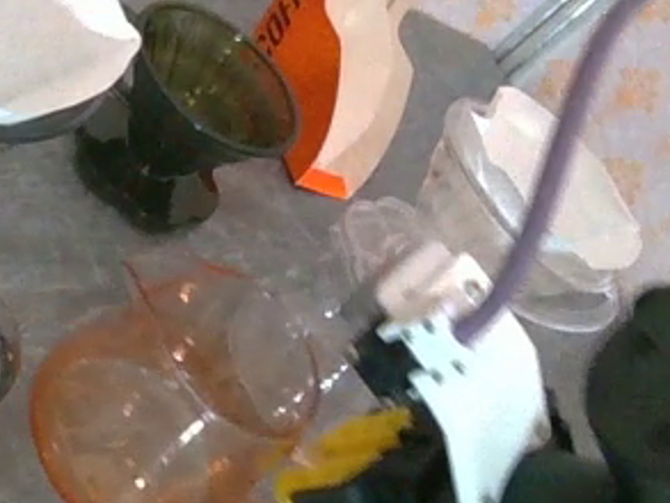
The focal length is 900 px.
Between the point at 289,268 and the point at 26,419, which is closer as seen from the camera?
the point at 26,419

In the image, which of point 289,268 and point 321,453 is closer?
point 321,453

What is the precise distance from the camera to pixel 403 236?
0.45 metres

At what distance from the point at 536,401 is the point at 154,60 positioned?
0.29m

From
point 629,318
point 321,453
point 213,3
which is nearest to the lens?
point 629,318

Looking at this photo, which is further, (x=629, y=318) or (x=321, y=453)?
(x=321, y=453)

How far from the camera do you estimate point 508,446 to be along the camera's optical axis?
0.950 feet

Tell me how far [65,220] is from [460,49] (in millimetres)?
637

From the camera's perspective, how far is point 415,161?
30.00 inches

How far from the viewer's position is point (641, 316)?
0.23 metres

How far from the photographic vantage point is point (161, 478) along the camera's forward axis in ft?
1.17

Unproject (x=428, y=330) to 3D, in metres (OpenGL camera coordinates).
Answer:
(0.027, -0.023, -0.269)

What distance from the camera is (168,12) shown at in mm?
477

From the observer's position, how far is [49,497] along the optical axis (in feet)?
1.18

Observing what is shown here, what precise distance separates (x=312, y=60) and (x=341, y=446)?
0.33 meters

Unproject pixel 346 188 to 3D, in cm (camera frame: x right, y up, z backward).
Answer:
(0.7, 4.4, -64.4)

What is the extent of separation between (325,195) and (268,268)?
10.8 cm

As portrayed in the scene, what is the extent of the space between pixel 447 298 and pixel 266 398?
90 mm

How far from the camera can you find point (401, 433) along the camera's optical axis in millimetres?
316

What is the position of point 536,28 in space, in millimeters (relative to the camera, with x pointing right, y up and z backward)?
(223, 251, -1050)

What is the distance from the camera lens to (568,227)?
0.39 m

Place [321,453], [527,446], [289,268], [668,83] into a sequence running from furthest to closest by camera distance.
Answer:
1. [668,83]
2. [289,268]
3. [321,453]
4. [527,446]

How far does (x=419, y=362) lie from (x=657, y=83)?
2.580ft
